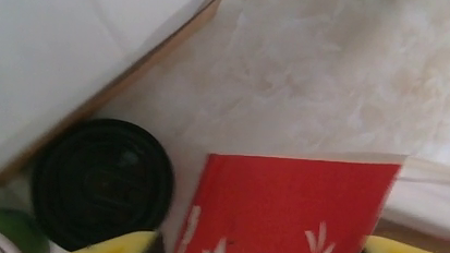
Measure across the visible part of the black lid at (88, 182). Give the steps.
Actual size ≈ 9.0 cm
Edge pixels: (30, 198), (170, 162)
Size in pixels = √((170 − 30)² + (198 − 162)²) = 145 px
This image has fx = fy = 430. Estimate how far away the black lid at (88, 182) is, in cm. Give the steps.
Depth = focal length × actual size / size in pixels = 430 × 9.0 / 145 = 26.7 cm
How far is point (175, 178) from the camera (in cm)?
32.8
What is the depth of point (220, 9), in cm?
34.8
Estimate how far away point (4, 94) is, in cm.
26.6
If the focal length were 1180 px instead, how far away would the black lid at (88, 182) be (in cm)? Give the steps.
Depth = focal length × actual size / size in pixels = 1180 × 9.0 / 145 = 73.2 cm
